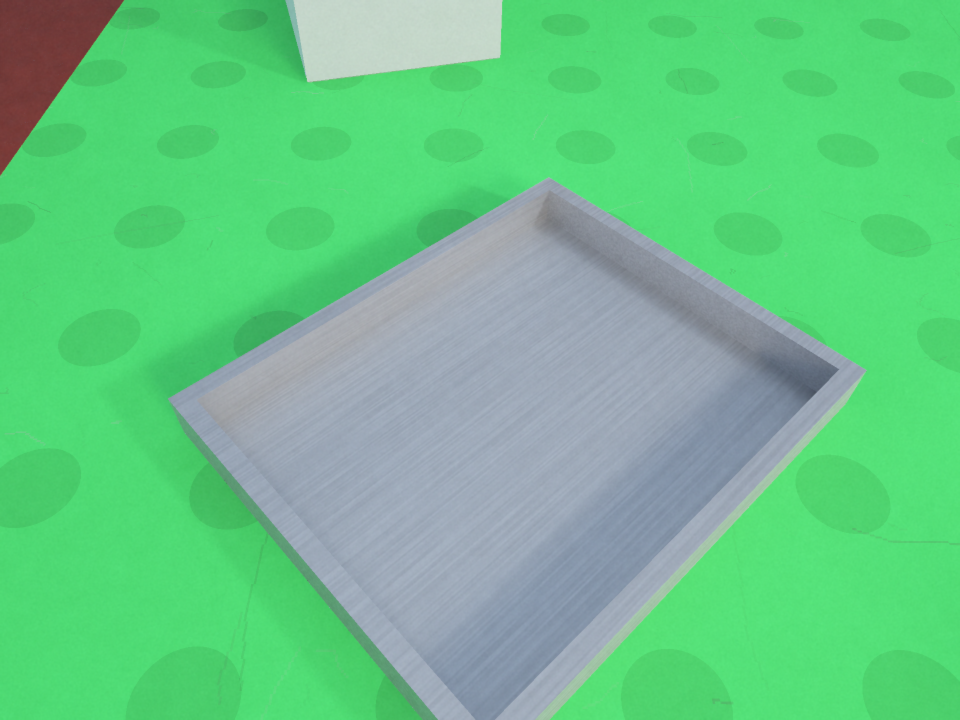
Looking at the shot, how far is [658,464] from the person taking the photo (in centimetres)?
19.1

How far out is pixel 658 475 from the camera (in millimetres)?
189

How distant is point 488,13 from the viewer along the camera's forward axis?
317 millimetres

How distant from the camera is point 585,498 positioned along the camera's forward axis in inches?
7.25

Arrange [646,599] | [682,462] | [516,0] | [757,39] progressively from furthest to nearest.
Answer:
[516,0]
[757,39]
[682,462]
[646,599]

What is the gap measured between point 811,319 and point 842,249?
39 millimetres

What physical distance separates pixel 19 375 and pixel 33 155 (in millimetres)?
113

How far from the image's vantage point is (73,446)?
195 mm

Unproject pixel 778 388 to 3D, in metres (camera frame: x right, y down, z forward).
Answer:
(0.083, 0.008, 0.208)

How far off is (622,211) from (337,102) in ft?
0.42

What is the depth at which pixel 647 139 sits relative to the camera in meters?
0.29

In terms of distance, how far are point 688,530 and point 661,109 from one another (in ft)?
0.66

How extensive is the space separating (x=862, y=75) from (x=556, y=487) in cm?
26.0

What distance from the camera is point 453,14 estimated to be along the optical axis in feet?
1.03

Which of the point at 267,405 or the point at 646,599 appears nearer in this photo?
the point at 646,599

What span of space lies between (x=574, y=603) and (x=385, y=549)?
4.5cm

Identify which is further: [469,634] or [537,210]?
[537,210]

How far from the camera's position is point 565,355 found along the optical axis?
0.21 m

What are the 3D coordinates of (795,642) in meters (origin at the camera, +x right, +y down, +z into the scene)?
(0.070, 0.062, 0.165)

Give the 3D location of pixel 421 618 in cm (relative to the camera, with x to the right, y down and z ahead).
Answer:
(-1.3, 5.7, 16.4)

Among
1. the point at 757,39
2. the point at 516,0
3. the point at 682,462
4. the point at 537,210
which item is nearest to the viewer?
the point at 682,462

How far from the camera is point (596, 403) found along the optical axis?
0.668 feet

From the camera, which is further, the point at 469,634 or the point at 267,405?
the point at 267,405
